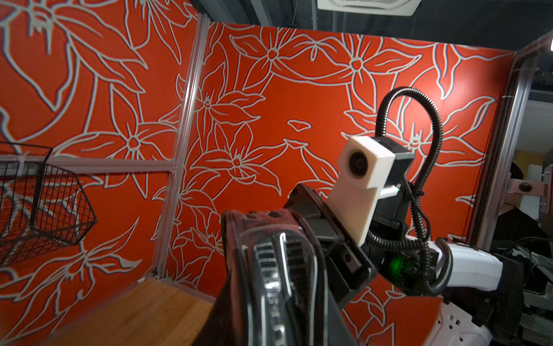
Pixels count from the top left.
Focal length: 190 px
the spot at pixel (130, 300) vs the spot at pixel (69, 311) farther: the spot at pixel (130, 300)
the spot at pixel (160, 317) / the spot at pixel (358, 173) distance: 0.70 m
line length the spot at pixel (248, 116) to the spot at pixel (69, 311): 0.72 m
